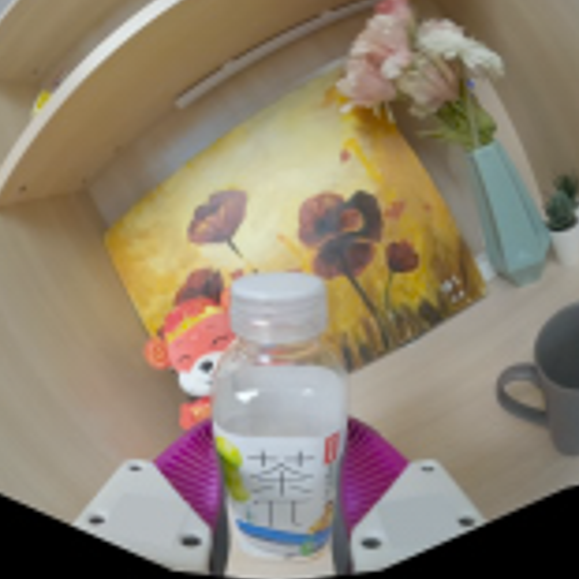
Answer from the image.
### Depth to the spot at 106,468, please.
In this image, the depth of the spot at 106,468 is roughly 30.3 centimeters.

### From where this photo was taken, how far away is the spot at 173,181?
The spot at 173,181 appears at a camera distance of 46.9 centimeters.

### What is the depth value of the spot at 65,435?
The z-distance from the camera to the spot at 65,435 is 27.7 centimeters.

